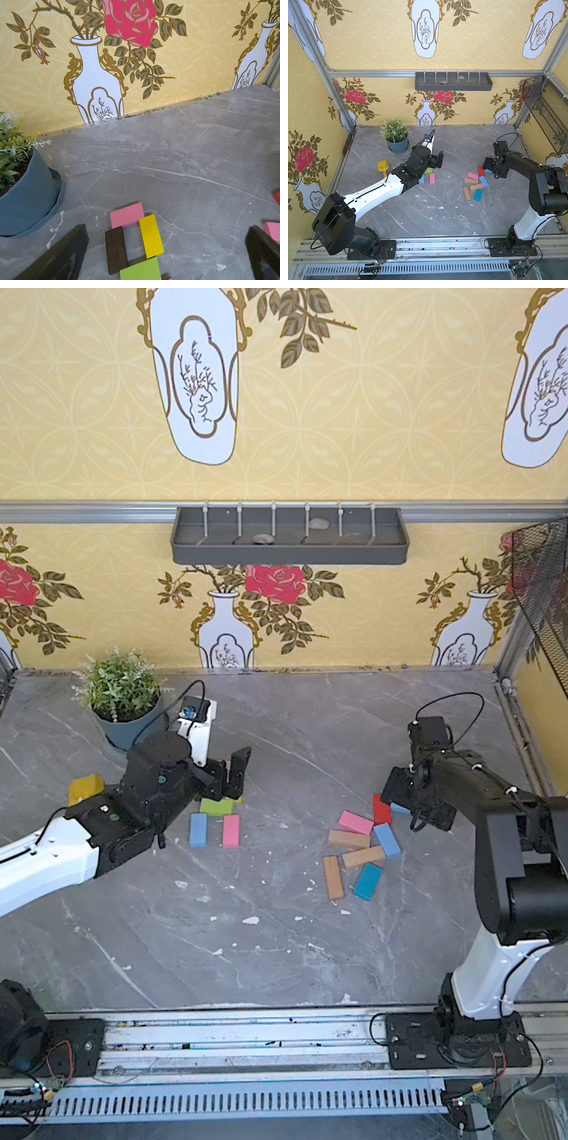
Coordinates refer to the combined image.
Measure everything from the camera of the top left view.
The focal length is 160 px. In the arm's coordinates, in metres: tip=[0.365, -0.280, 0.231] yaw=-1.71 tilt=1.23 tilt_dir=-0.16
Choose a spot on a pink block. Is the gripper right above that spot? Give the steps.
Pink block: pixel (126, 215)
Where the gripper would land: (157, 279)
Gap right in the picture ≈ -0.061 m
Gap up in the picture ≈ 0.088 m
Picture right, in the arm's axes = (cos(yaw), sin(yaw)) = (cos(-1.71), sin(-1.71)) = (-0.139, -0.990)
Picture up, in the arm's axes = (-sin(yaw), cos(yaw)) = (0.990, -0.139)
Move = gap right × picture right + gap up × picture up = -0.061 × (-0.139, -0.990) + 0.088 × (0.990, -0.139) = (0.096, 0.048) m
New position = tip + move = (0.365, -0.280) + (0.096, 0.048) = (0.461, -0.232) m
Distance to move = √(0.096² + 0.048²) = 0.107 m
Lined up (within 0.02 m)? 0.107 ≥ 0.02, so no
